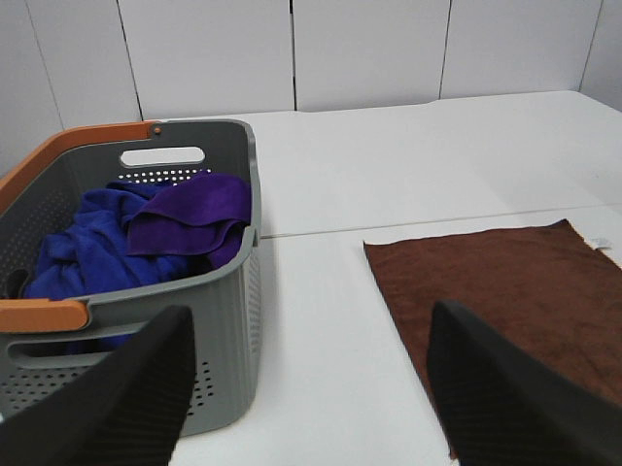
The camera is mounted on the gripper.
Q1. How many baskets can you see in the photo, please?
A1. There is one basket.

Q2. For this image, determine the depth of the spot at (213, 274). Use mm. No need to be exact. Format: JSON
A2. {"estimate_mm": 362}

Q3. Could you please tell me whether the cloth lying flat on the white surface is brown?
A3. Yes, the cloth lying flat is brown.

Q4. Which is the more distant of the spot at (529, 205) and the spot at (137, 365)? Format: JSON
A4. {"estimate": "spot at (529, 205)"}

Q5. What's the distance from my viewpoint to the grey basket at (229, 319)? Use mm. No need to be exact. Format: JSON
A5. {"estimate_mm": 395}

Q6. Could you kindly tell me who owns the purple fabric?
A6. Sorry, the photo can't show that.

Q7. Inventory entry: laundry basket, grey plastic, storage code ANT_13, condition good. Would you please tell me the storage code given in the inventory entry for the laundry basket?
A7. The code is ANT_13.

Q8. How far is the spot at (88, 438) from me, looking through this camera? Use mm. No need to be exact. Format: JSON
A8. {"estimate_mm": 66}

